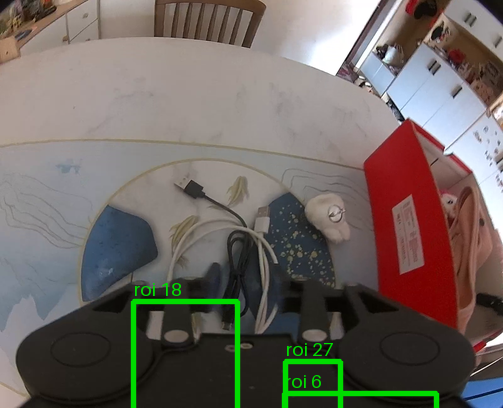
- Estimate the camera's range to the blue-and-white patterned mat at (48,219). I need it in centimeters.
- about 16.0 centimeters
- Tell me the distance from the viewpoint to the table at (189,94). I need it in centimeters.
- about 26.8 centimeters
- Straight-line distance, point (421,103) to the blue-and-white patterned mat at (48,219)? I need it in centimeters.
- about 234.7 centimeters
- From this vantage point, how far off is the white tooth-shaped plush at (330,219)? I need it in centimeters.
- about 21.3 centimeters
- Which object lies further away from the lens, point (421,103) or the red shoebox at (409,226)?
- point (421,103)
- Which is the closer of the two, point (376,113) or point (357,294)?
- point (357,294)
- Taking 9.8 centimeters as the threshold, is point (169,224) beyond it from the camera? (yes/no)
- yes
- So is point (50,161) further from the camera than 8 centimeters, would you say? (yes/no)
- yes
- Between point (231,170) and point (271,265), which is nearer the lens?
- point (271,265)
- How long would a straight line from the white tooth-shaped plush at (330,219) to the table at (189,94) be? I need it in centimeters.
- about 22.9 centimeters
